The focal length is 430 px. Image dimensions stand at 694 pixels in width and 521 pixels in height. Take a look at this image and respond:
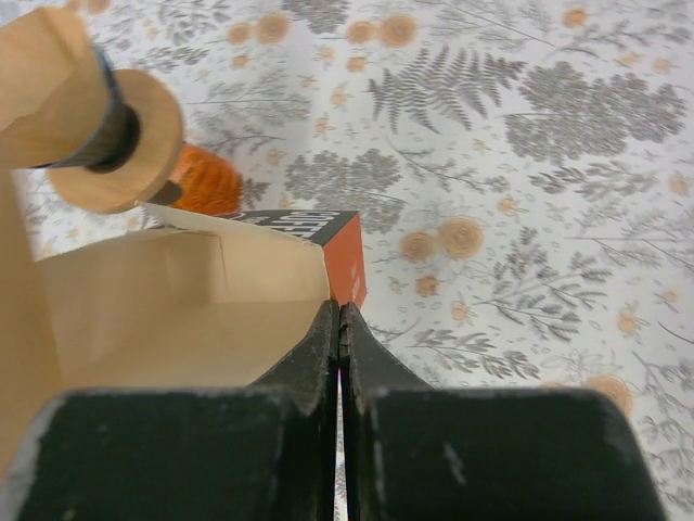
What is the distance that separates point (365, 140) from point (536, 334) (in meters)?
0.248

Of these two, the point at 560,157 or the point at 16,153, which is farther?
the point at 560,157

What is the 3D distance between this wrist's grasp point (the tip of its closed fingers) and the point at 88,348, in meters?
0.113

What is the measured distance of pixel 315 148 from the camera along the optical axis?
0.450 metres

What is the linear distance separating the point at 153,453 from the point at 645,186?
17.80 inches

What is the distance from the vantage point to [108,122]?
278 millimetres

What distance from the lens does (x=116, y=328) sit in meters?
0.188

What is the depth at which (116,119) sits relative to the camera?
0.289m

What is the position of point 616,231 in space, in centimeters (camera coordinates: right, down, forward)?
(24.0, -2.7, 37.3)

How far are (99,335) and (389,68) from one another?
38.8 centimetres

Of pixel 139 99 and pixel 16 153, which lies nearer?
pixel 16 153

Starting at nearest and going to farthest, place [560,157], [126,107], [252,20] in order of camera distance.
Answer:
1. [126,107]
2. [560,157]
3. [252,20]

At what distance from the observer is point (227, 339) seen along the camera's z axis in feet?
0.610

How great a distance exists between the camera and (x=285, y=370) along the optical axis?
0.287 ft

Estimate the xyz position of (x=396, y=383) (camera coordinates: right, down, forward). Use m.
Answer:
(0.010, 0.023, 0.080)

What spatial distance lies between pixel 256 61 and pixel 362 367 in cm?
48.3

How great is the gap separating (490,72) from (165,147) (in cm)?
31.9

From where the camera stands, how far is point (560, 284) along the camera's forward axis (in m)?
0.374

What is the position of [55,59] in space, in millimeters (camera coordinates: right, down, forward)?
(-202, -142, 294)

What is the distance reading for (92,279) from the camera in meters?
0.180

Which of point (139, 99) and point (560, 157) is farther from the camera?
point (560, 157)

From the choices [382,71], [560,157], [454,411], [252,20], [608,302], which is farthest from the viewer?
[252,20]

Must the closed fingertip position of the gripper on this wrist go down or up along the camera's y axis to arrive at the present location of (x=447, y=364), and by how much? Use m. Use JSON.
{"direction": "down", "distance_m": 0.074}

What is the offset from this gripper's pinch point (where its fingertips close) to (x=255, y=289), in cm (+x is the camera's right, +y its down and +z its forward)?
(-4.0, -0.5, 4.8)

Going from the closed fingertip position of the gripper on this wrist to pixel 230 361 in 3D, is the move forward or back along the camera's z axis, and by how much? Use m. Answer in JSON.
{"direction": "forward", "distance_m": 0.026}

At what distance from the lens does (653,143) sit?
1.248ft

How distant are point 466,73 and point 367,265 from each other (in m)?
0.221
